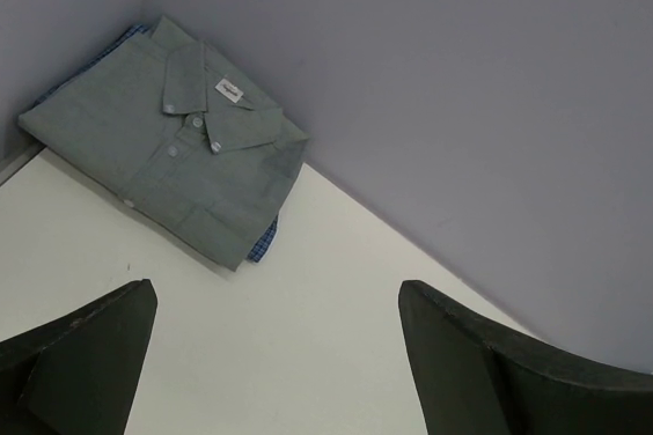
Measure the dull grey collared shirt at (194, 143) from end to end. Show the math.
Real size ≈ 27.0 cm
Edges: (89, 68), (281, 205)
Size in the image = sqrt((281 - 89)^2 + (205 - 68)^2) = 236 px
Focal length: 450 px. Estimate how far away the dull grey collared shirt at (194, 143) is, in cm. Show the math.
Depth = focal length * real size / size in the image = 450 * 27.0 / 236 = 51.5 cm
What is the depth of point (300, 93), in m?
0.605
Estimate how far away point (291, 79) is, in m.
0.594
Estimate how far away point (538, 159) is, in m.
0.545
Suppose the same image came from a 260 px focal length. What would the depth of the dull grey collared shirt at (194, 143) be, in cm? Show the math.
Depth = focal length * real size / size in the image = 260 * 27.0 / 236 = 29.7 cm
